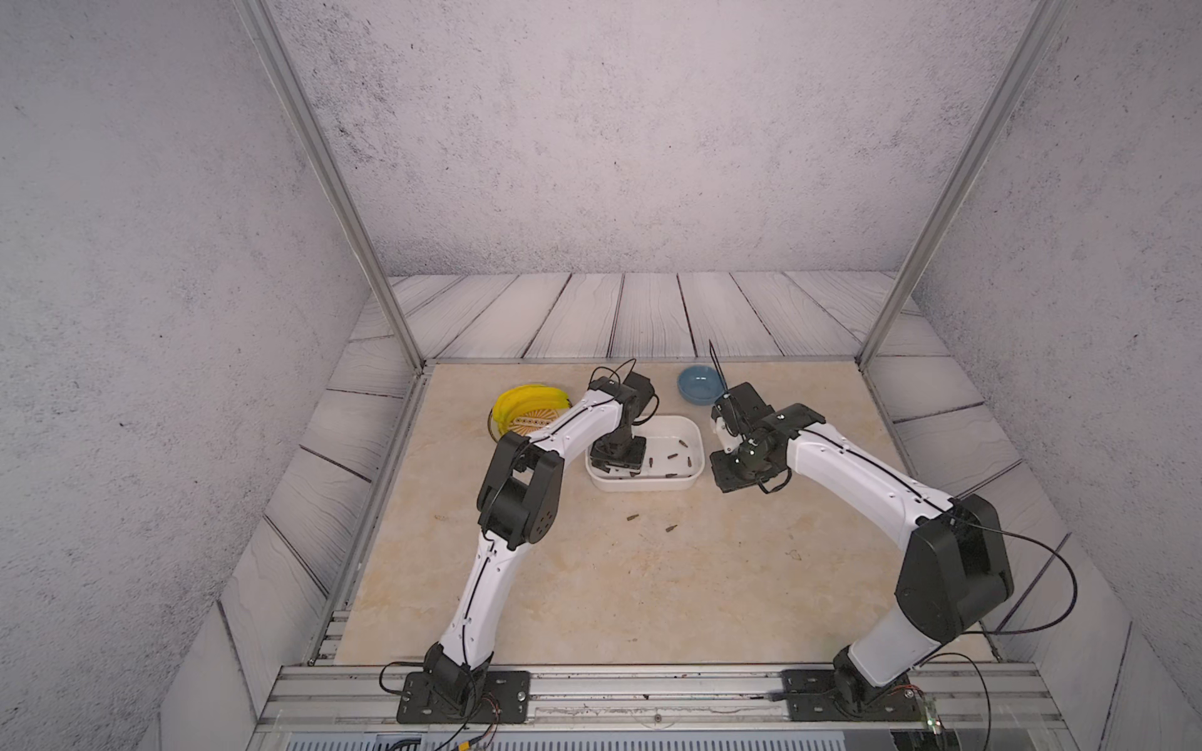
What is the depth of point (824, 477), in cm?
56.9
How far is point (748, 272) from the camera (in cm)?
108.2
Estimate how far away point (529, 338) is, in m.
1.218
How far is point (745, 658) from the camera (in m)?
0.790
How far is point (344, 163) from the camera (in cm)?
89.0
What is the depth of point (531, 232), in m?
1.006
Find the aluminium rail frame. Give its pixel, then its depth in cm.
(597, 707), 74.1 cm
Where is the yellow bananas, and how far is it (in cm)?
(513, 402), 107.8 cm
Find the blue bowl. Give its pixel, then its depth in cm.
(696, 384), 116.5 cm
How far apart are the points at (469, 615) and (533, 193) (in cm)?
76.0
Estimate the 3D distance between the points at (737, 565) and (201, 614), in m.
0.817
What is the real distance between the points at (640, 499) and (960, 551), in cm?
57.4
